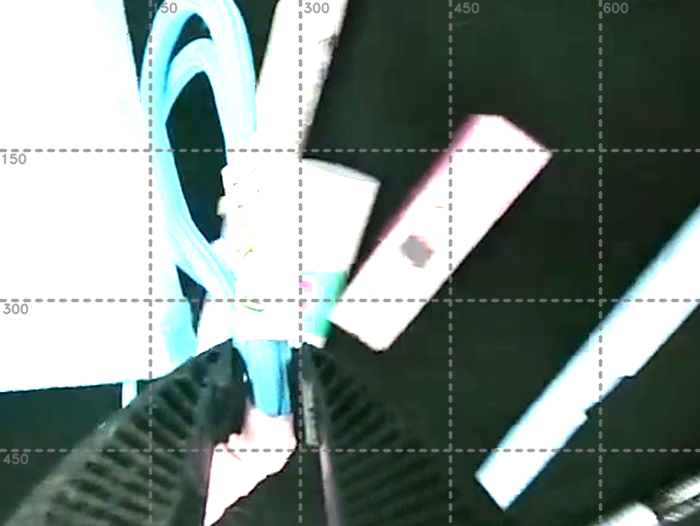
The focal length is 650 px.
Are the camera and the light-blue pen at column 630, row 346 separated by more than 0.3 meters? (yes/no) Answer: No
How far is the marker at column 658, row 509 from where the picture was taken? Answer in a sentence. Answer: Relative to the camera, the marker at column 658, row 509 sits at a depth of 0.195 meters.
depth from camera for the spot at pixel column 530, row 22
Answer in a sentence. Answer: The spot at pixel column 530, row 22 is at a depth of 0.159 meters.
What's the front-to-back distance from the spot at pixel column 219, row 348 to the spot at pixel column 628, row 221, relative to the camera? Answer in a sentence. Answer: The depth of the spot at pixel column 628, row 221 exceeds that of the spot at pixel column 219, row 348 by 0.042 meters.
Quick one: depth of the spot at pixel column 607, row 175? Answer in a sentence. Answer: The spot at pixel column 607, row 175 appears at a camera distance of 0.169 meters.
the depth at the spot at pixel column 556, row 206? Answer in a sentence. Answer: In this image, the depth of the spot at pixel column 556, row 206 is roughly 0.171 meters.
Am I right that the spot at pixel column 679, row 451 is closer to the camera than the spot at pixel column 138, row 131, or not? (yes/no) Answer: No
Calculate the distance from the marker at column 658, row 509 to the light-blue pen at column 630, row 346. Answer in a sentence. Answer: Measured point to point, the marker at column 658, row 509 and the light-blue pen at column 630, row 346 are 0.053 meters apart.
